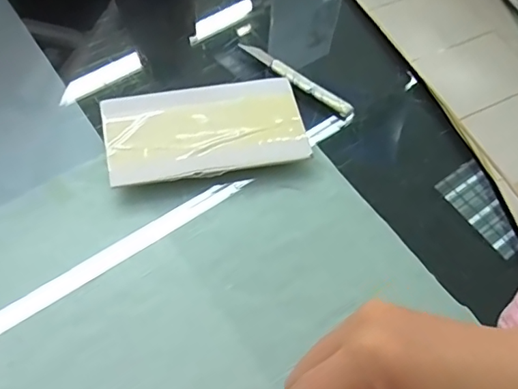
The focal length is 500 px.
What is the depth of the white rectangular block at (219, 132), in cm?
38.4
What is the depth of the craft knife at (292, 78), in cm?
41.6
